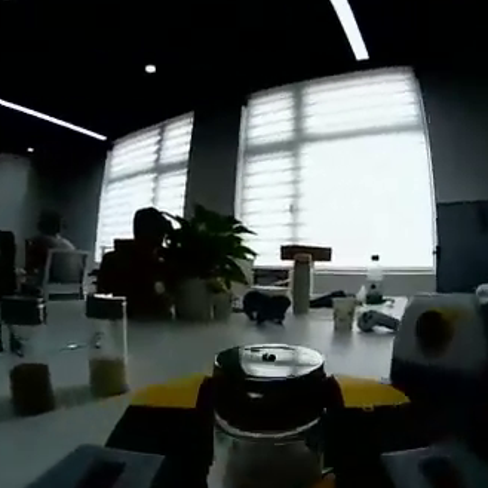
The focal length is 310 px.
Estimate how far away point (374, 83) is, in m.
2.403
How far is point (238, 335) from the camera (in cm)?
72.2
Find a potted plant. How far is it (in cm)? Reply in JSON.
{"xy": [205, 252], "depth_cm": 96.8}
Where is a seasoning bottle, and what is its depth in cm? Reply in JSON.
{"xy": [106, 312], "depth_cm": 31.5}
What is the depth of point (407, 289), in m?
2.116
